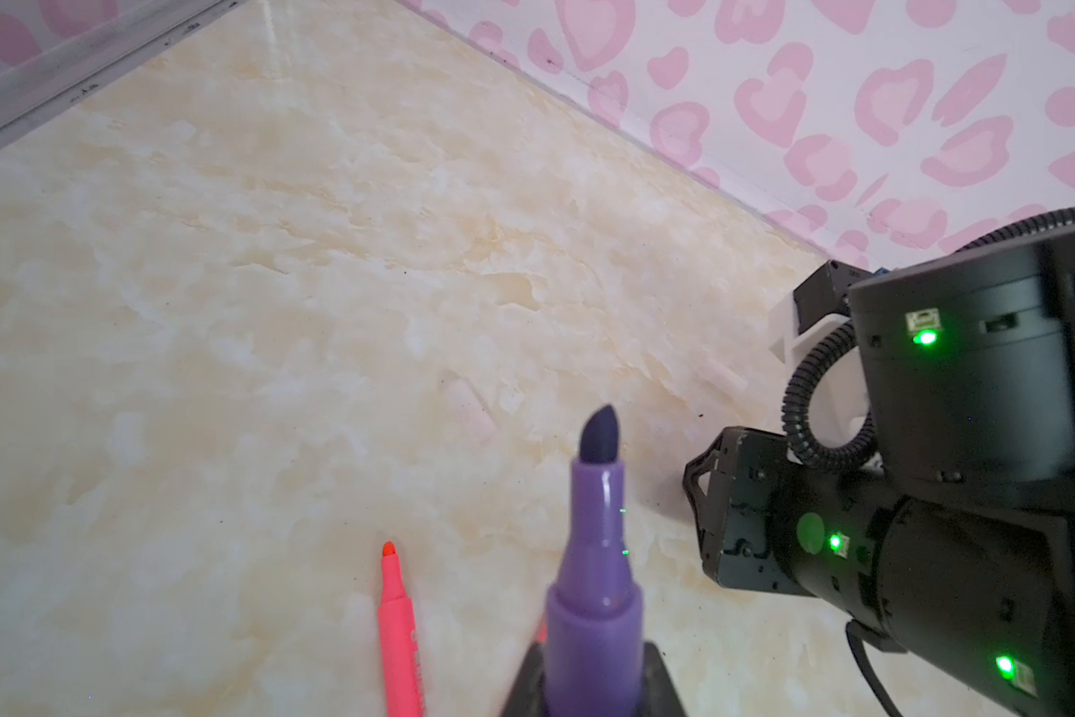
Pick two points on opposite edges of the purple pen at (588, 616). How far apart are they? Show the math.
True size: about 1.4 cm
Endpoints: (546, 616), (642, 616)
Size in pixels = 642 - 546 = 96 px
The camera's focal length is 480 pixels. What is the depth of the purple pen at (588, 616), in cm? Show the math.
Depth = focal length * true size / size in pixels = 480 * 1.4 / 96 = 7.0 cm
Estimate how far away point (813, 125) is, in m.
0.45
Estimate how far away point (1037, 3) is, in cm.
35.5
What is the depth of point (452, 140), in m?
0.38
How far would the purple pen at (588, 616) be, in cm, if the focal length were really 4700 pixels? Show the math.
Depth = focal length * true size / size in pixels = 4700 * 1.4 / 96 = 68.5 cm
